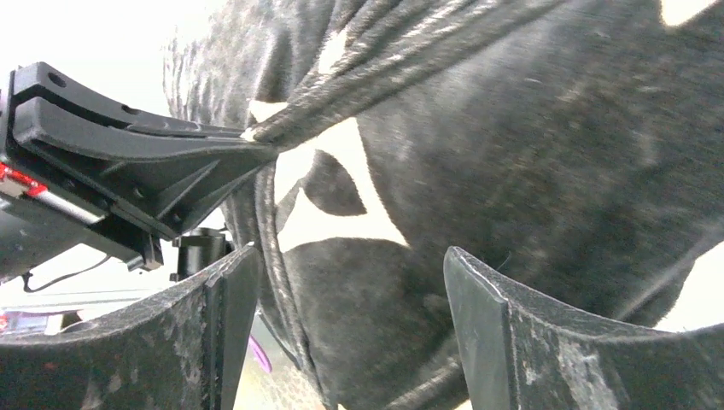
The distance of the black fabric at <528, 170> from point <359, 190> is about 3 in.
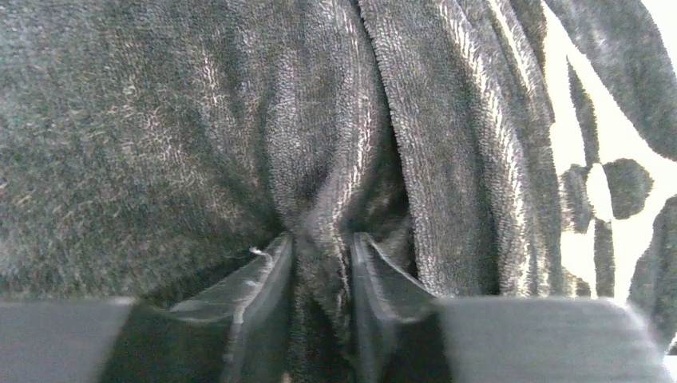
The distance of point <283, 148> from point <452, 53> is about 3 in.
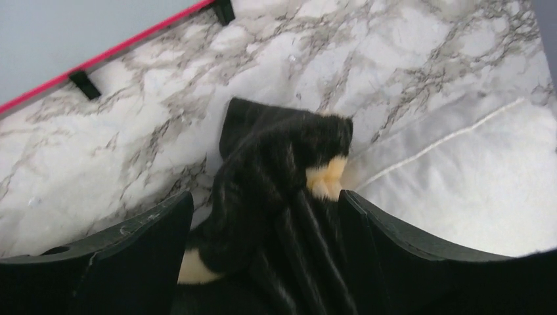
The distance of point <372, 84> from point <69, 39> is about 13 in.
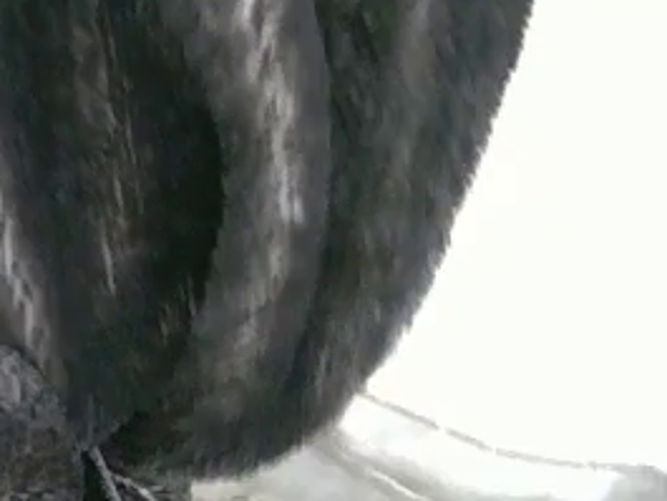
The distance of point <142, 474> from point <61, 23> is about 2 in.
